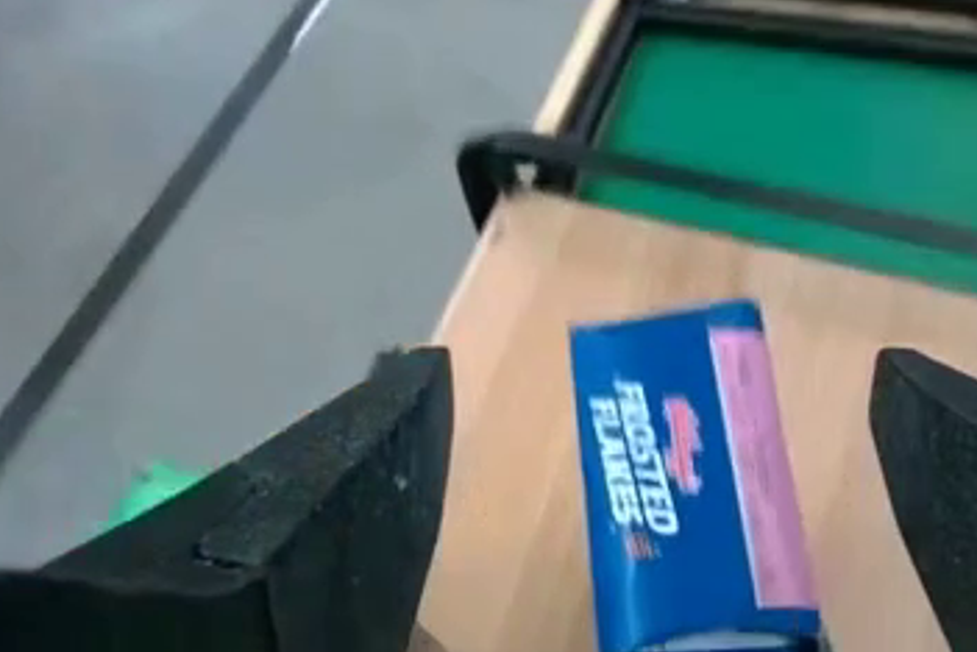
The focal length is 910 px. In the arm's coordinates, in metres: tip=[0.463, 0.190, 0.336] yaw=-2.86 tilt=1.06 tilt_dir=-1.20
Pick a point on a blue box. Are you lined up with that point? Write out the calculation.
Blue box: at (691, 500)
Where the gripper would land if lowered vertically: (702, 574)
Gap right in the picture ≈ -0.001 m
Gap up in the picture ≈ 0.013 m
Picture right, in the arm's axes = (cos(yaw), sin(yaw)) = (cos(-2.86), sin(-2.86)) = (-0.961, -0.278)
Picture up, in the arm's axes = (-sin(yaw), cos(yaw)) = (0.278, -0.961)
Move = gap right · picture right + gap up · picture up = -0.001 · (-0.961, -0.278) + 0.013 · (0.278, -0.961) = (0.005, -0.012) m
Target = tip + move = (0.463, 0.190) + (0.005, -0.012) = (0.468, 0.178) m
Distance to move = √(0.005² + (-0.012)²) = 0.013 m
Lined up (within 0.02 m)? 0.013 < 0.02, so yes
